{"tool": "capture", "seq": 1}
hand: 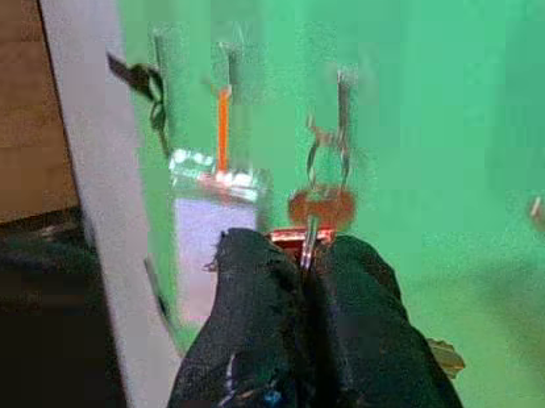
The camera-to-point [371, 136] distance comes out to 17 centimetres.
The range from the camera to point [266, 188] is 25 centimetres.
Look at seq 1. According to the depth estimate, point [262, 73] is 23 centimetres from the camera.
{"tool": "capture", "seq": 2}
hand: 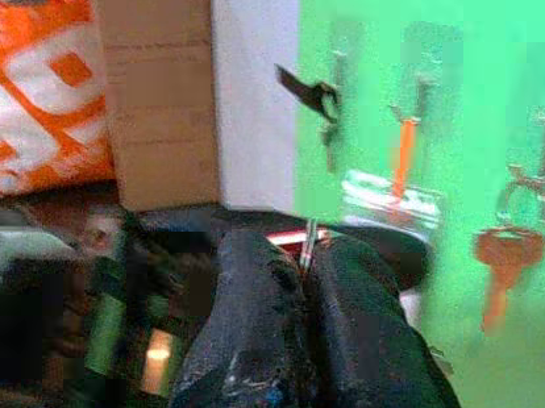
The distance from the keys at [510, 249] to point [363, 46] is 16 centimetres.
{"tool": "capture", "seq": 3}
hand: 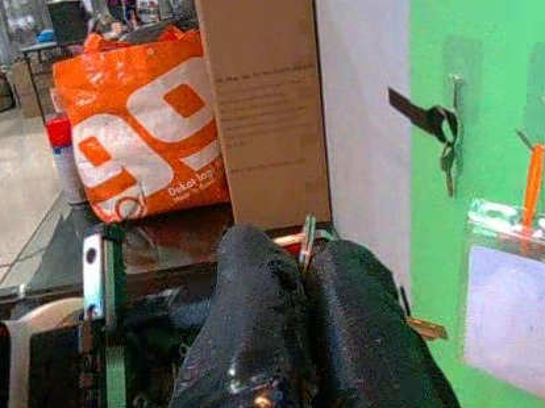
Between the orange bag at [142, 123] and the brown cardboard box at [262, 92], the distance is 23 centimetres.
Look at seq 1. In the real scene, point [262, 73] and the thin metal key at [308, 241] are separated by 15 centimetres, point to point.
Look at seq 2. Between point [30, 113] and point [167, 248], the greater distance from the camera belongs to point [30, 113].
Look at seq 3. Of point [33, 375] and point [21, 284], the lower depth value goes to point [33, 375].
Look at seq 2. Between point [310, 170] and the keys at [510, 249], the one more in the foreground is the keys at [510, 249].
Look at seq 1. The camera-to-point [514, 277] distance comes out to 13 centimetres.
